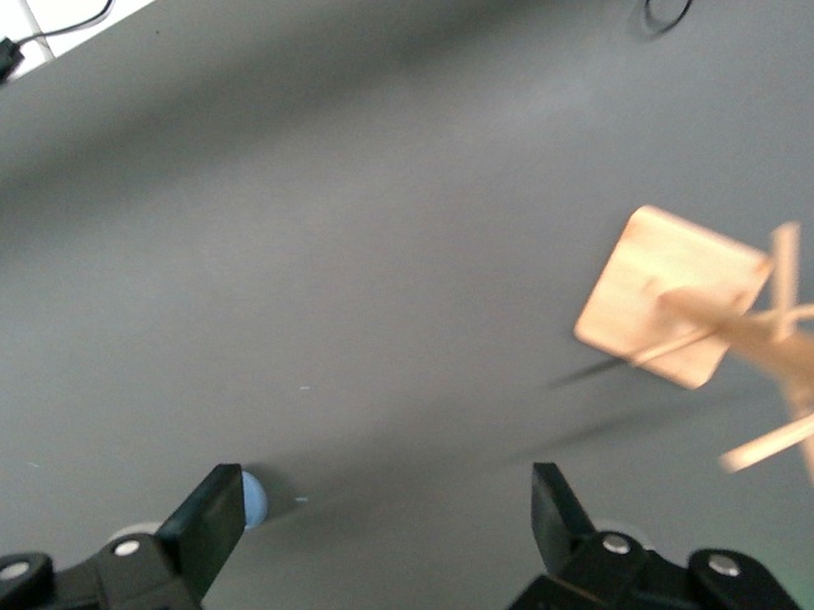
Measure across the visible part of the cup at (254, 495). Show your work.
Physical size ≈ 6.9 cm
Edge pixels: (254, 475), (256, 526)
Size in pixels = √((256 − 254)² + (526 − 475)²) = 51 px
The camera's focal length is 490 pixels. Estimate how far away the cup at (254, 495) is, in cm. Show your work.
Distance = focal length × physical size / size in pixels = 490 × 6.9 / 51 = 66.3 cm
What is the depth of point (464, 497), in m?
0.64
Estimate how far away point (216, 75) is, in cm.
58.1
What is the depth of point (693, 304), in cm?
47.5
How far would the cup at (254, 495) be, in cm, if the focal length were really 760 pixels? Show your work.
Distance = focal length × physical size / size in pixels = 760 × 6.9 / 51 = 102.8 cm
